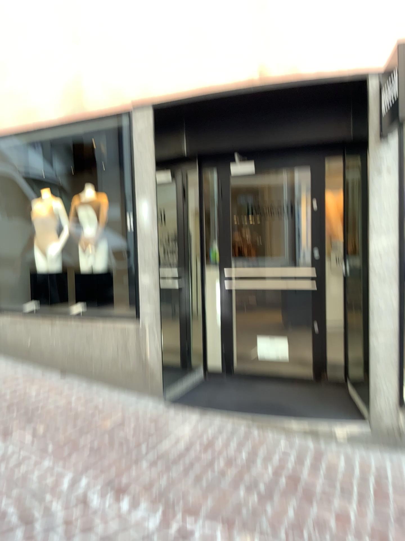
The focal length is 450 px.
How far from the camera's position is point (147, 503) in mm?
2502

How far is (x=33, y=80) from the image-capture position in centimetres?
432

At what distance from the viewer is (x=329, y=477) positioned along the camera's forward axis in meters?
2.89

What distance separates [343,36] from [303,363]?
317 centimetres

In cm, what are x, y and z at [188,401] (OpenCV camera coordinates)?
(-14, 115, 394)

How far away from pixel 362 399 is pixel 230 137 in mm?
2570

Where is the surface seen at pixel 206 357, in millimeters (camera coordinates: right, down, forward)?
(37, 964, 4953)

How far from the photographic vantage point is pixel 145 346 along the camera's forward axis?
387 centimetres

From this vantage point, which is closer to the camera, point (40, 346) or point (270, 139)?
point (270, 139)

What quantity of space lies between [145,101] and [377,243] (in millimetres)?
2157

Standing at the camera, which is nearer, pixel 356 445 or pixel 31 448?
pixel 31 448

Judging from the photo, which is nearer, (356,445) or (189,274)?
(356,445)

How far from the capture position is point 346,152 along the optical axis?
383 cm

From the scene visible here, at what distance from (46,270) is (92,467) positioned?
2.57 metres

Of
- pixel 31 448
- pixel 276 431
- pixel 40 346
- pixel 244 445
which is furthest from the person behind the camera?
pixel 40 346

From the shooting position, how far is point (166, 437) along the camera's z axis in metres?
3.27

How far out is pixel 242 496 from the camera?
2.61 m

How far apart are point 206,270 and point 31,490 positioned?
9.23 feet

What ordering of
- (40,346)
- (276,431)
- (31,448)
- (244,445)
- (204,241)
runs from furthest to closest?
(204,241)
(40,346)
(276,431)
(244,445)
(31,448)

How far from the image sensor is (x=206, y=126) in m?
4.20

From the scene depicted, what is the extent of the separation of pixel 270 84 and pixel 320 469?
107 inches

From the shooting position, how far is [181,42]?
358 cm

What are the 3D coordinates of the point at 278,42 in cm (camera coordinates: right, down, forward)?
(55, -165, 331)
